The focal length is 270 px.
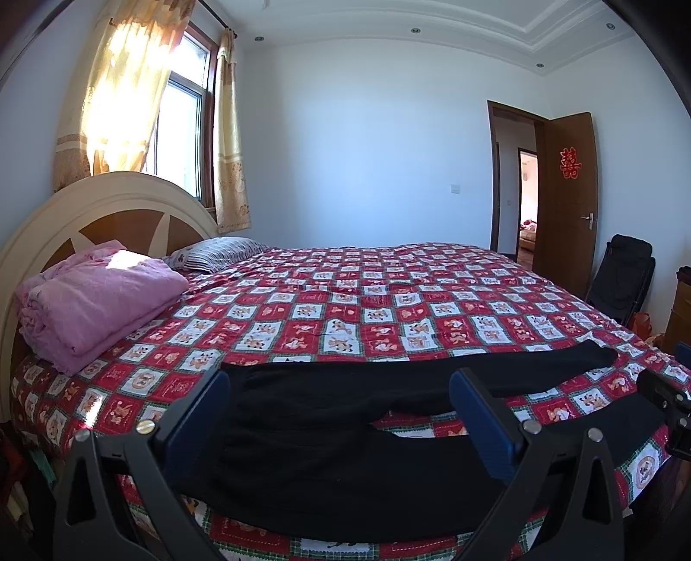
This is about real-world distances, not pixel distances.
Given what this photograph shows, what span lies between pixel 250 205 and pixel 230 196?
2.097 ft

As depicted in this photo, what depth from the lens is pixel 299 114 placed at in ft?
6.815

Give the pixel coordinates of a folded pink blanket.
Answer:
(94,302)

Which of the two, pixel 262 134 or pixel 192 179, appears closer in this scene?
pixel 192 179

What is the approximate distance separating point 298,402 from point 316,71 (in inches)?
110.40

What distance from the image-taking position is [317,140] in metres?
2.168

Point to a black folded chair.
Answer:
[621,275]

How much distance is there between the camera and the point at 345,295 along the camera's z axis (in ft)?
2.616

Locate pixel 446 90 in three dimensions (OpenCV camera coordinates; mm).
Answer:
(1081, -2024, 1876)

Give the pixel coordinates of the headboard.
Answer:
(108, 207)

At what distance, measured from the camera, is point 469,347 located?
1.668 ft

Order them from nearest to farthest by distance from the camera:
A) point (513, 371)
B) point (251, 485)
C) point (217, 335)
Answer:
1. point (251, 485)
2. point (513, 371)
3. point (217, 335)

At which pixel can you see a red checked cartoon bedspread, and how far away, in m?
(389, 302), 0.769 m

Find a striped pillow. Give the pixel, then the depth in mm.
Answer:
(216, 255), 1230 mm

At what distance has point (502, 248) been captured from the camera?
12.584 feet

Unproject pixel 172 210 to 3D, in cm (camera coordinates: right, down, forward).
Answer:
(-92.1, -46.8, 121.6)

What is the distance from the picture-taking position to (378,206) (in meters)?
2.360

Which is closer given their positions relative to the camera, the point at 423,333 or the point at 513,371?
the point at 513,371

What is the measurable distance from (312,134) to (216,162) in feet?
3.242

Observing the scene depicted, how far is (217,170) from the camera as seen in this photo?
1647 millimetres

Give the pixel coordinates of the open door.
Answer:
[569,194]

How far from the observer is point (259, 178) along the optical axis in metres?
2.307

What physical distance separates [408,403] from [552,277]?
3.002 m
